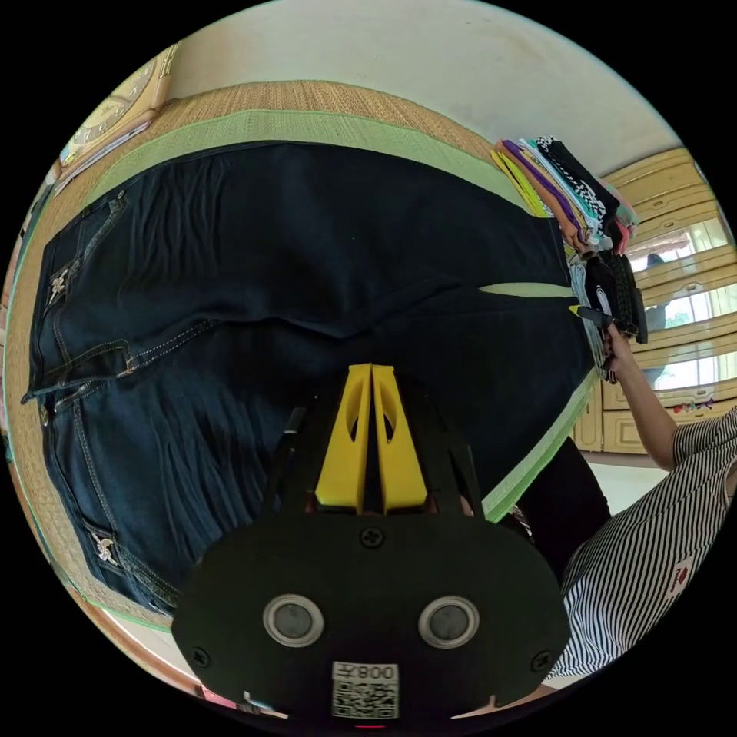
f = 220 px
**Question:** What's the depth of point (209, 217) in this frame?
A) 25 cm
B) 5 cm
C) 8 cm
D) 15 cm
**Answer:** D) 15 cm

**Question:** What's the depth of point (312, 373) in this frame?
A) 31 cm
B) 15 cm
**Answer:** B) 15 cm

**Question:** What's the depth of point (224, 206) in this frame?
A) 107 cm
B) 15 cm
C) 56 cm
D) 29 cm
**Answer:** B) 15 cm

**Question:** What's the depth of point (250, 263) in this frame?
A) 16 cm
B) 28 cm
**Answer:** A) 16 cm

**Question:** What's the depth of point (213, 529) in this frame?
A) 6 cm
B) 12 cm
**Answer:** B) 12 cm

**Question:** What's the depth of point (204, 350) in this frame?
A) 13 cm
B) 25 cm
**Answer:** A) 13 cm

